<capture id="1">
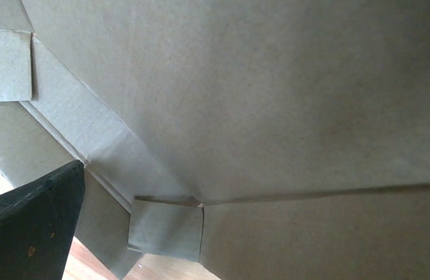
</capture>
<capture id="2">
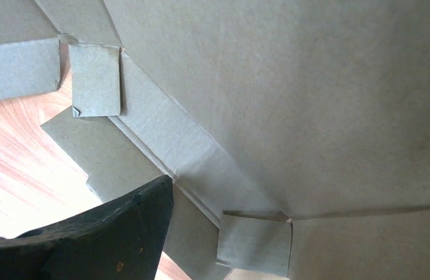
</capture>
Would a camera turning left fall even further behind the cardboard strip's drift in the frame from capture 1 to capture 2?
Yes.
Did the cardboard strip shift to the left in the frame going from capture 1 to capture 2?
No.
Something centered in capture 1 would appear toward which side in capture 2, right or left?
Right.
